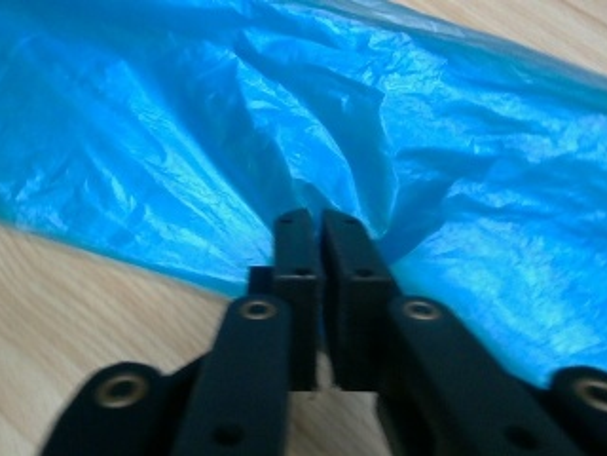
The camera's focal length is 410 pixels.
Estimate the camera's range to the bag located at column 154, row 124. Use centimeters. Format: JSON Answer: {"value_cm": 10.7}
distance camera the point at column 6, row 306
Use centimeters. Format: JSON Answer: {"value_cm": 10.3}
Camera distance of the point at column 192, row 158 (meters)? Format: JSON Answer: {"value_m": 0.103}
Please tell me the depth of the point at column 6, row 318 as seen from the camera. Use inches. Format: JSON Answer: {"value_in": 4.0}
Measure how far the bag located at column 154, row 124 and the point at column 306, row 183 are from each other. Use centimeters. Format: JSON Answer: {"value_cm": 4.4}
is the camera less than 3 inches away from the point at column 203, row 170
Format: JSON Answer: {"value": false}
